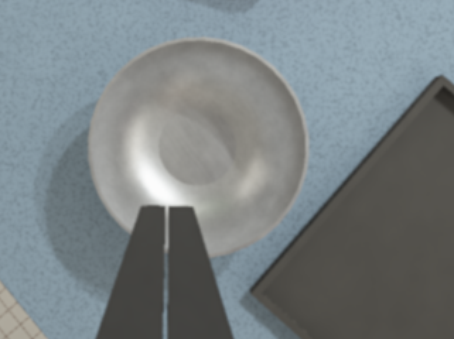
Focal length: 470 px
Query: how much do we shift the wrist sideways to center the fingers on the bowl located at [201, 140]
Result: 31mm to the right
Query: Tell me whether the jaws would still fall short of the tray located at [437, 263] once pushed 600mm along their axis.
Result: No
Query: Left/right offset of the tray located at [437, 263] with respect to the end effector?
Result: 263mm to the right
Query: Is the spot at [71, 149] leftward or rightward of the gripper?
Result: Left
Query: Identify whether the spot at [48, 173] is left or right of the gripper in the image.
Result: Left
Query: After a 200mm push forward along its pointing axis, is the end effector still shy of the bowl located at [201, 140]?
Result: Yes
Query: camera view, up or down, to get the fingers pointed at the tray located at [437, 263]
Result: Down
